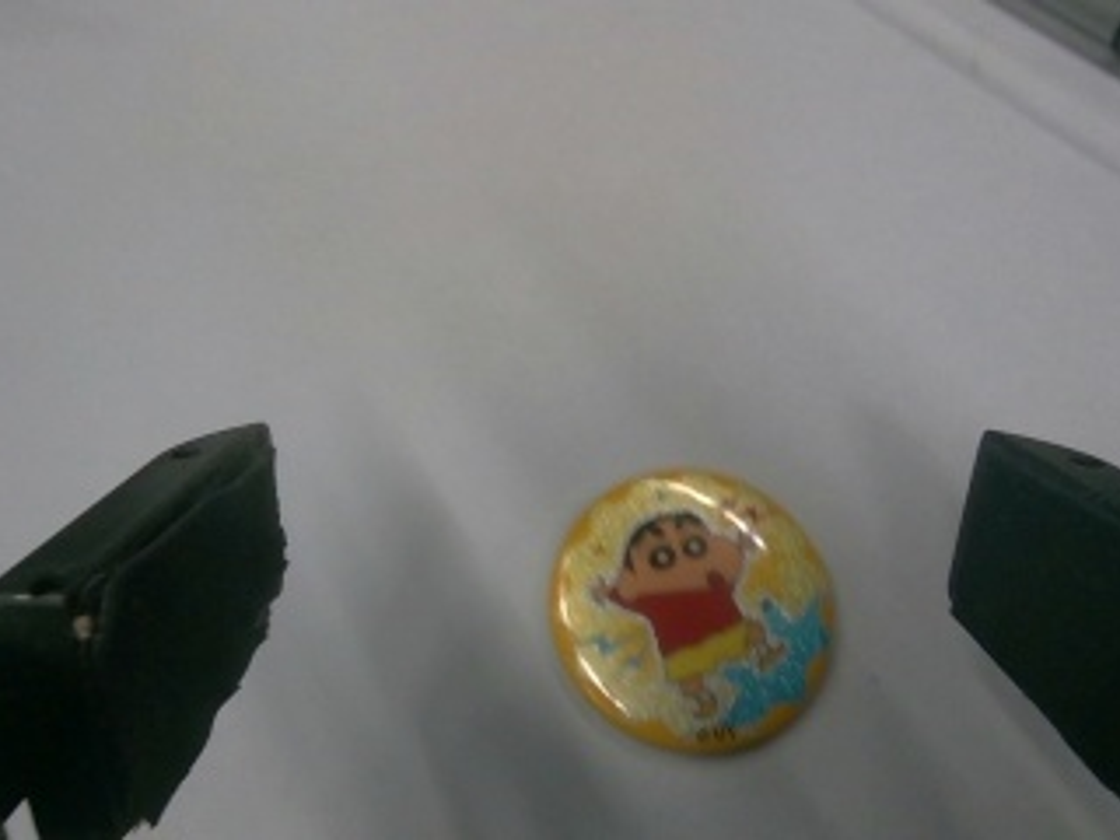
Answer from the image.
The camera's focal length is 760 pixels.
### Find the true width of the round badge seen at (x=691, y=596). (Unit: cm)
Approx. 4.3 centimetres

